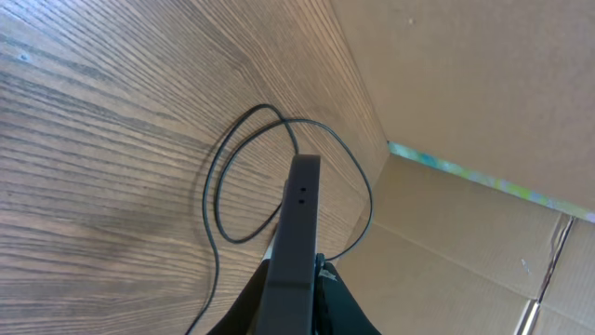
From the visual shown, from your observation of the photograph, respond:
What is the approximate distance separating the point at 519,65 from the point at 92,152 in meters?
0.478

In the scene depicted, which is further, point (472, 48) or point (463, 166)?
point (463, 166)

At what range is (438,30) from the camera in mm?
385

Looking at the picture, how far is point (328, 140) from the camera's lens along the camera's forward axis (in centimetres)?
56.3

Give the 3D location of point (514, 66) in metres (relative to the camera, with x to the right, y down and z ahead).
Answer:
(0.274, -0.128, 0.379)

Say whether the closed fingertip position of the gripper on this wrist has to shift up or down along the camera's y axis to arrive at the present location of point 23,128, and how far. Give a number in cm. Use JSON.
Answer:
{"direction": "up", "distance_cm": 6.0}

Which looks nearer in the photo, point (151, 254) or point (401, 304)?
point (151, 254)

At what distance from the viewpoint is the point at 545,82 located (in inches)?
14.88

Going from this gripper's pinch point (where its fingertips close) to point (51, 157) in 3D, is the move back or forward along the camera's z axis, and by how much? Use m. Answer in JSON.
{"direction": "forward", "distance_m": 0.127}

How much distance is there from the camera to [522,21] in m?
0.320

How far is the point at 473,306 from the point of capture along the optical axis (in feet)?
2.289

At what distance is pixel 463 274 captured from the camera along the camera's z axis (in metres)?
0.727

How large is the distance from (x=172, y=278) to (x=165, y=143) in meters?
0.176

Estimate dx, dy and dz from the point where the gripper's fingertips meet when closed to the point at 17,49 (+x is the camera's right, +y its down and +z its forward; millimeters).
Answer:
(-176, -108, 93)

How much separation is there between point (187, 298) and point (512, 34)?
1.682 ft

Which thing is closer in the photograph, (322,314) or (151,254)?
(322,314)

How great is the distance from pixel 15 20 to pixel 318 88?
0.359m

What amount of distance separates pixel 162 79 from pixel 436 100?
453 mm

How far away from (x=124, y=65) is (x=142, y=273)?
0.217 m

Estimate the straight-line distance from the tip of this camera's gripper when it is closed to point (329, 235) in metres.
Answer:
0.659

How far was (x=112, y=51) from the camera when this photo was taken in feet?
0.757

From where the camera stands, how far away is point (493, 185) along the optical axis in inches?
29.85

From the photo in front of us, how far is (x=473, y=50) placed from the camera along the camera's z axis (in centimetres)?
38.9

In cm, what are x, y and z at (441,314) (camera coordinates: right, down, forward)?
(34.2, 35.2, 71.8)

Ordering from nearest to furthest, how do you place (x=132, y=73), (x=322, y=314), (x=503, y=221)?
1. (x=322, y=314)
2. (x=132, y=73)
3. (x=503, y=221)

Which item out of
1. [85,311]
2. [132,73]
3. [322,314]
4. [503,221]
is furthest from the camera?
[503,221]

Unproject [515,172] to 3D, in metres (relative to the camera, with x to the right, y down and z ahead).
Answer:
(0.465, 0.010, 0.641)
